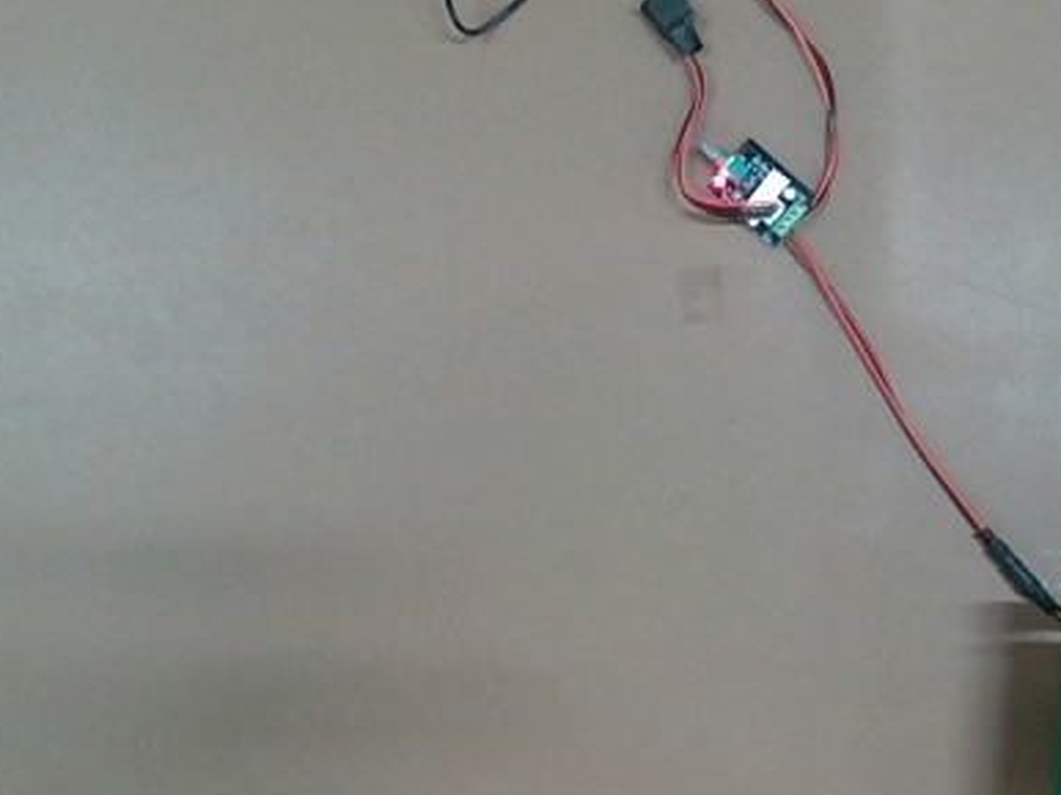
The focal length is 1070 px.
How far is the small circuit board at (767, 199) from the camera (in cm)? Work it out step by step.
True size: about 5.2 cm
Opposite edges: (723, 158), (796, 225)
Size in pixels = sqrt((796 - 723)^2 + (225 - 158)^2) = 99 px
Distance from the camera = focal length * true size / size in pixels = 1070 * 5.2 / 99 = 56.2 cm
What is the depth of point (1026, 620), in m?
0.588
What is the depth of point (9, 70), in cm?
56.7
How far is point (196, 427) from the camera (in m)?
0.584
